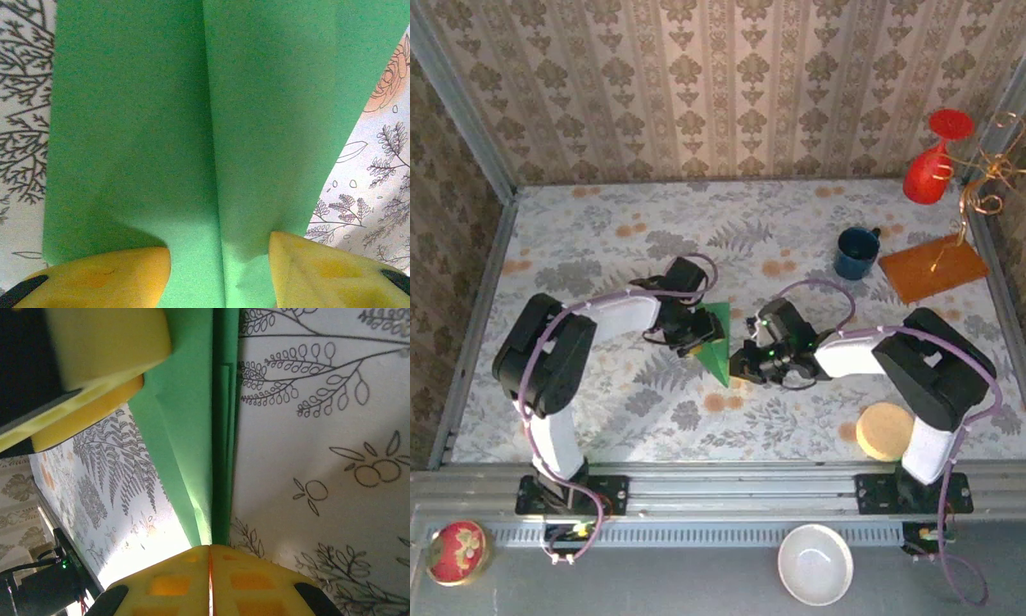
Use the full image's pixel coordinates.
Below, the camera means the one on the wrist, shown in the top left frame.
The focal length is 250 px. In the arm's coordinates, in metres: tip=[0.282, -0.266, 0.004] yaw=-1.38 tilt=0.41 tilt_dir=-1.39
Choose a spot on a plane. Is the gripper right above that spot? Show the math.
Plane: at (269, 116)
Going straight down, the gripper lands at: (212, 246)
Offset right in the image ≈ 0.019 m
Offset up in the image ≈ 0.048 m
Image right, in the arm's axes = (cos(yaw), sin(yaw)) = (cos(-1.38), sin(-1.38)) = (0.190, -0.982)
Image up, in the arm's axes = (-sin(yaw), cos(yaw)) = (0.982, 0.190)
Move = offset right × image right + offset up × image up = 0.019 × (0.190, -0.982) + 0.048 × (0.982, 0.190) = (0.051, -0.010) m
Target = tip + move = (0.282, -0.266) + (0.051, -0.010) = (0.333, -0.276) m
Length of the move = √(0.051² + (-0.010)²) = 0.052 m
Lined up (within 0.02 m)? 0.052 ≥ 0.02, so no
